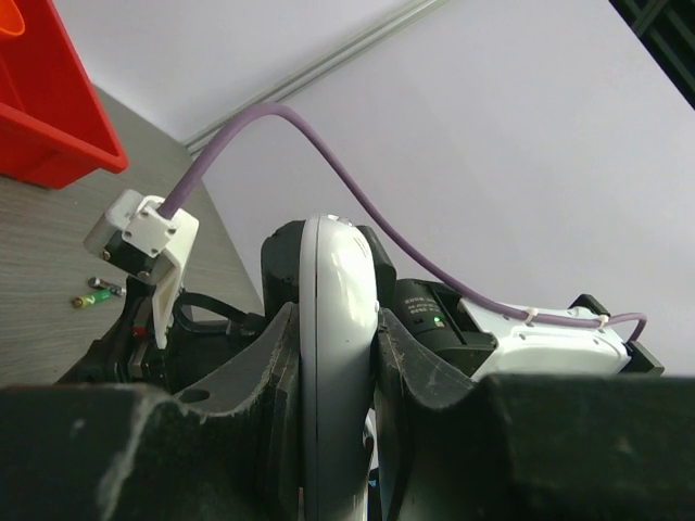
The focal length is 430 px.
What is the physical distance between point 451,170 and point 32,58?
0.695 metres

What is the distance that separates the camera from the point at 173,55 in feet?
2.391

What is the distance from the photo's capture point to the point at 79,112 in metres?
0.450

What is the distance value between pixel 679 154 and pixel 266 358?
0.990m

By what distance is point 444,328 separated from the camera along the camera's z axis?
0.277 m

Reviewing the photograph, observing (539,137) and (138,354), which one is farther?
(539,137)

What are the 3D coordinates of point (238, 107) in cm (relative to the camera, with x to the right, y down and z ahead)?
(-24.4, -34.4, 94.3)

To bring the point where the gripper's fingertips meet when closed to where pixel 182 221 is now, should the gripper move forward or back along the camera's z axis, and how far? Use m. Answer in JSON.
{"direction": "forward", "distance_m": 0.083}

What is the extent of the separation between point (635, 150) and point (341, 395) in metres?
0.942

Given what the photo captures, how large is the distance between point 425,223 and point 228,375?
2.661ft

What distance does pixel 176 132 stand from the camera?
0.911 meters

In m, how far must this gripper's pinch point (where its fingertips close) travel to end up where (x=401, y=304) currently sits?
0.145

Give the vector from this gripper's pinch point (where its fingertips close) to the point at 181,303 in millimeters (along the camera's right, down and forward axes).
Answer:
(-99, 7, 112)

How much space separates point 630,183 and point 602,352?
23.95 inches

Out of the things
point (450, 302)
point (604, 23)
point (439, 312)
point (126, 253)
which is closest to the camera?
point (126, 253)

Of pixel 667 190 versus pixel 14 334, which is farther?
pixel 667 190

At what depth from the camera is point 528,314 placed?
0.340 meters

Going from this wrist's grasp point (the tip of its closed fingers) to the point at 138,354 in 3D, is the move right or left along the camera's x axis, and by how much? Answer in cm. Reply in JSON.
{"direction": "left", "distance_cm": 10.6}

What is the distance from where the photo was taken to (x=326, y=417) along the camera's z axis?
0.103 m

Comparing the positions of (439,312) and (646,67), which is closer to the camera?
(439,312)

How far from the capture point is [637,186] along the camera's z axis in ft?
2.657

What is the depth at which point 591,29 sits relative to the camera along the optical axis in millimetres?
866

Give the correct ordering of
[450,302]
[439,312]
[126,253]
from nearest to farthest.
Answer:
[126,253] → [439,312] → [450,302]

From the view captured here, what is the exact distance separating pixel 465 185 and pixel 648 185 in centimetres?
34.3

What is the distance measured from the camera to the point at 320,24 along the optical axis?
84.9 centimetres

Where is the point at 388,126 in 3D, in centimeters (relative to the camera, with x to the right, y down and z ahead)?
(8.5, -29.2, 91.1)

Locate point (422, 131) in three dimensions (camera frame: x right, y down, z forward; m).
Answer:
(0.157, -0.276, 0.897)
